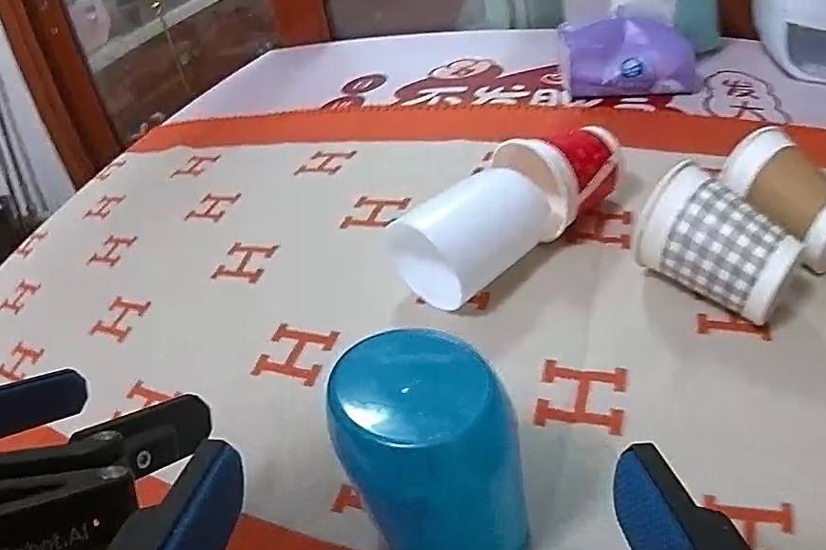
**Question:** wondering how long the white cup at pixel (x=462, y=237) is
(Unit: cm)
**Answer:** 10.4 centimetres.

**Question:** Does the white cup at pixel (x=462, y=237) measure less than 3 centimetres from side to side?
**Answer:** No.

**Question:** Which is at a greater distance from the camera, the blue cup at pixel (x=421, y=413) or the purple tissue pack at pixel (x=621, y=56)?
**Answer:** The purple tissue pack.

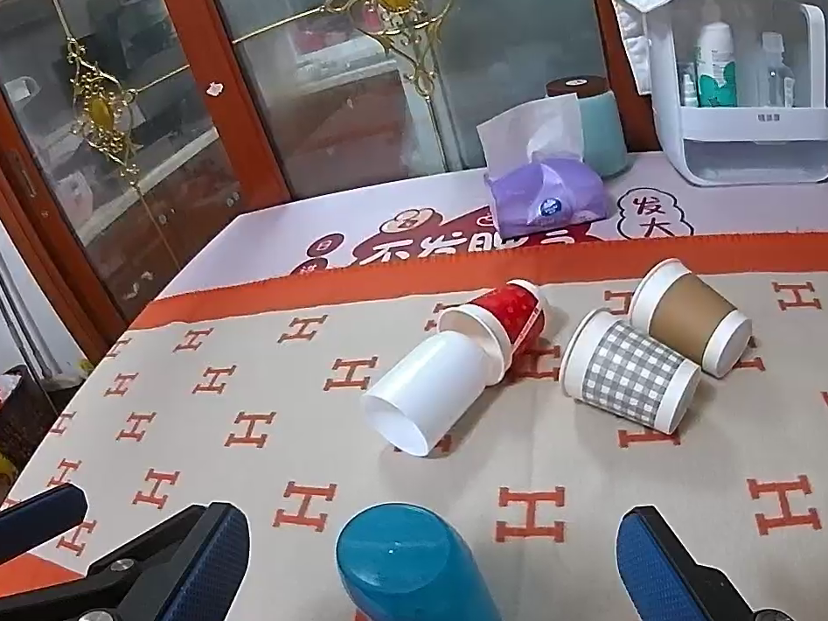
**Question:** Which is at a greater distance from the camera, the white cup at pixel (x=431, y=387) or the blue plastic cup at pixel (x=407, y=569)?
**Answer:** The white cup.

